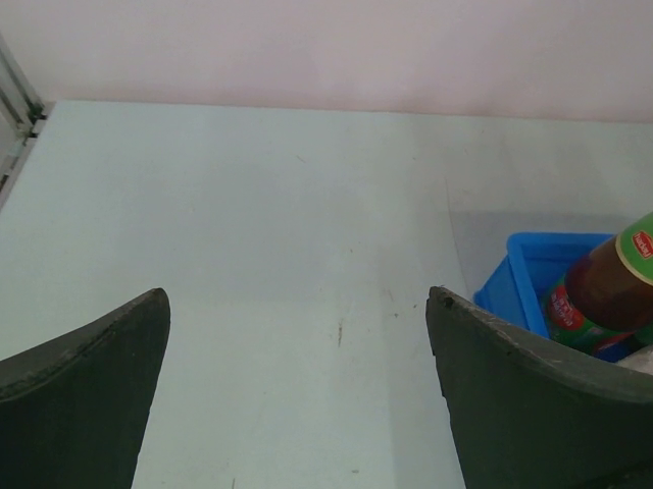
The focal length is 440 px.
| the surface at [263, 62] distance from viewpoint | 45.7 centimeters |
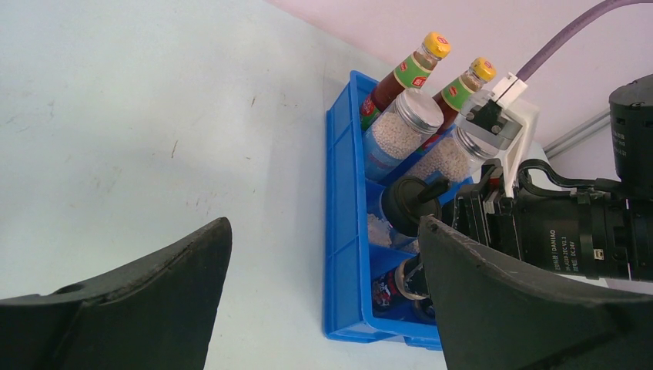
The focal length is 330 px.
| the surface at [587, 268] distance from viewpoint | 20.4 centimeters |
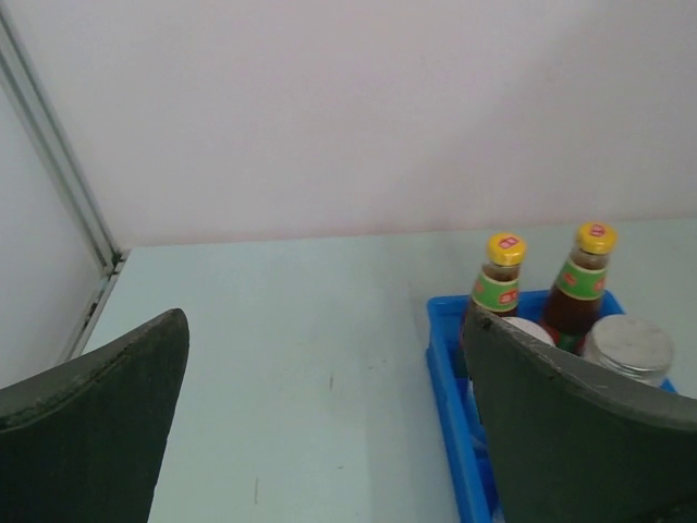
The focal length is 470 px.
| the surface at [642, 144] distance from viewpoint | 66.1 centimeters |
